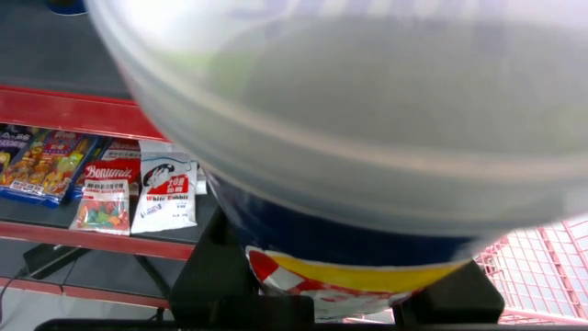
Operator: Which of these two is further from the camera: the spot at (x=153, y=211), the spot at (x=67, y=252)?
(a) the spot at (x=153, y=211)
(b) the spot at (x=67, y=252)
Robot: (b) the spot at (x=67, y=252)
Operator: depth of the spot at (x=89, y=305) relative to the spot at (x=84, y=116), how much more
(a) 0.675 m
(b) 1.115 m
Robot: (a) 0.675 m
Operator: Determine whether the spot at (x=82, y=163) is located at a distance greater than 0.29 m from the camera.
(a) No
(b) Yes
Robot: (b) Yes
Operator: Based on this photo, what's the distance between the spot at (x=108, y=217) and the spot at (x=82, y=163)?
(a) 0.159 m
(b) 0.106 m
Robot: (a) 0.159 m
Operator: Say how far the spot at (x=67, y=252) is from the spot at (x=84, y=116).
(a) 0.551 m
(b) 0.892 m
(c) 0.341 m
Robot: (b) 0.892 m
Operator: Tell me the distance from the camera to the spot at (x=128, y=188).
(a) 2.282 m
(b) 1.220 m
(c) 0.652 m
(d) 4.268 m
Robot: (c) 0.652 m
